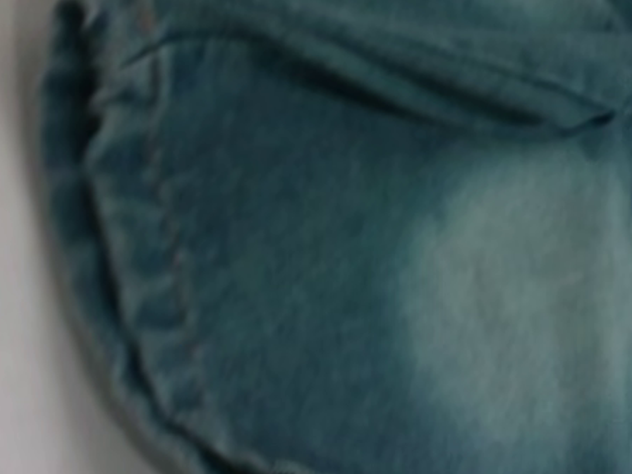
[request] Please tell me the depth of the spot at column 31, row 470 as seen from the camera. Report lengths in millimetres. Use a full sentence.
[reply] From the lens, the spot at column 31, row 470 is about 149 mm away.
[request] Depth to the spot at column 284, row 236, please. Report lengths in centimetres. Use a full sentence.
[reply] Looking through the camera, the spot at column 284, row 236 is about 19.4 cm away.
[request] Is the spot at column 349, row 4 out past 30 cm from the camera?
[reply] no
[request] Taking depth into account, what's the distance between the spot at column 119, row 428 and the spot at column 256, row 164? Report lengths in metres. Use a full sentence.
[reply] The spot at column 119, row 428 and the spot at column 256, row 164 are 0.064 m apart.
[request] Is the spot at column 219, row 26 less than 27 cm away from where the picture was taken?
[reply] yes
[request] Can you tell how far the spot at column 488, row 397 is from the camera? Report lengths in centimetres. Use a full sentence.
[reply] The depth of the spot at column 488, row 397 is 24.1 cm.
